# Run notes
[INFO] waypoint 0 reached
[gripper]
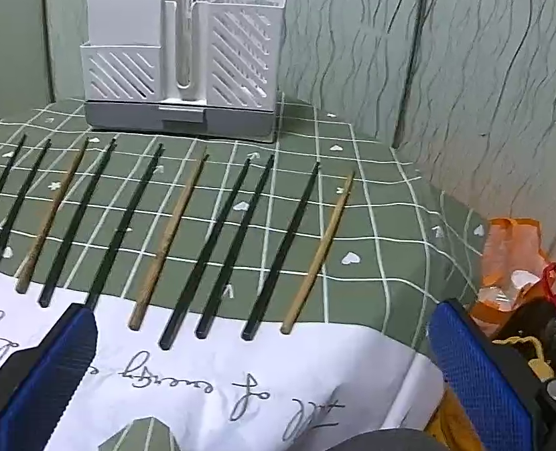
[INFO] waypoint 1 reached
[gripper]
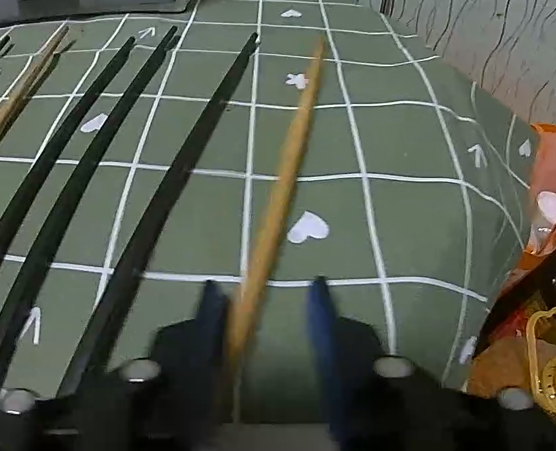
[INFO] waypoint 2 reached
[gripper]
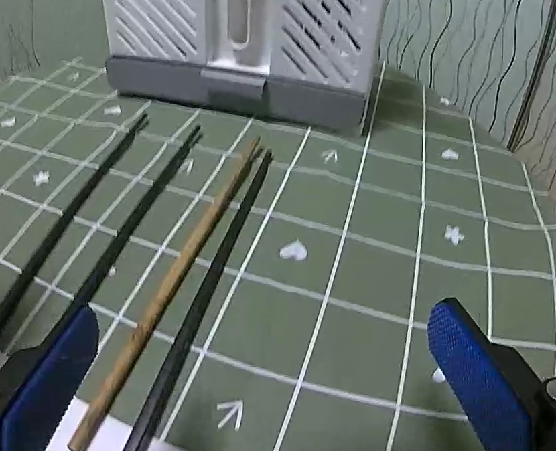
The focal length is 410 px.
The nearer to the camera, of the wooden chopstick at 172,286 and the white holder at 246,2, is the wooden chopstick.
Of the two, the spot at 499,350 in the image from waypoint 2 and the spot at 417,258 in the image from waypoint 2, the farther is the spot at 417,258 in the image from waypoint 2.
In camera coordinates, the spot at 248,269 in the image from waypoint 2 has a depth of 8.9 inches.
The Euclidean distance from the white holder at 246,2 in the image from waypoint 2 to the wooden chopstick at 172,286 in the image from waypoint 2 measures 8.4 inches.
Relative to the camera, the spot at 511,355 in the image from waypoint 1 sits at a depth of 12.4 inches.
